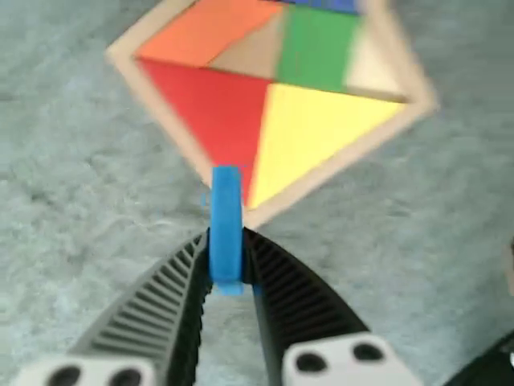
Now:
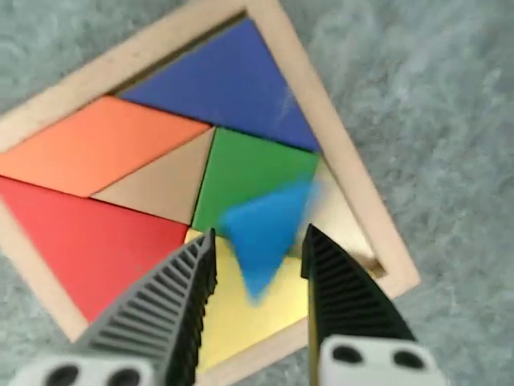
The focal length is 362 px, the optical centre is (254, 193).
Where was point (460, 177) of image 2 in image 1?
[465, 23]
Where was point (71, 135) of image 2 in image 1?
[189, 23]
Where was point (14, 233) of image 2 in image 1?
[157, 99]
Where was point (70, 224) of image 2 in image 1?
[194, 88]
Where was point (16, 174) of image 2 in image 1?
[156, 56]
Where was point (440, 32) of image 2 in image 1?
out of view
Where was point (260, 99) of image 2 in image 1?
out of view
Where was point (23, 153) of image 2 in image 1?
[159, 41]
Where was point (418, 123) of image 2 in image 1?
out of view
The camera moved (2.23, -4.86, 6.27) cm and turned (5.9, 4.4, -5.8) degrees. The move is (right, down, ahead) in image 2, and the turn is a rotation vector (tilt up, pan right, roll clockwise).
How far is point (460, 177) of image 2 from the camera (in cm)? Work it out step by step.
In image 1: (465, 23)
Lens distortion: small
Without the rotation = (465, 23) rotated by (-5.9, -4.4, 5.8) degrees = (435, 91)
Shift in y = 91 - 177 = -86 px
Pixels from centre = 91 - 193 = -102 px
Depth = (focal length * move down - pixels from centre * move ahead) / shift = (362 * (-4.86) - (-102) * 6.27) / (-86) = (-1759.32 - (-639.54)) / (-86) = -1119.78 / (-86) = 13.0 cm
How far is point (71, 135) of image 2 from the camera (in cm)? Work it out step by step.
In image 1: (189, 23)
Lens distortion: small
Without the rotation = (189, 23) rotated by (-5.9, -4.4, 5.8) degrees = (179, 58)
Shift in x = 179 - 71 = 108 px
Pixels from centre = 179 - 254 = -75 px
Depth = (focal length * move right - pixels from centre * move ahead) / shift = (362 * 2.23 - (-75) * 6.27) / 108 = (807.26 - (-470.25)) / 108 = 1277.51 / 108 = 11.8 cm
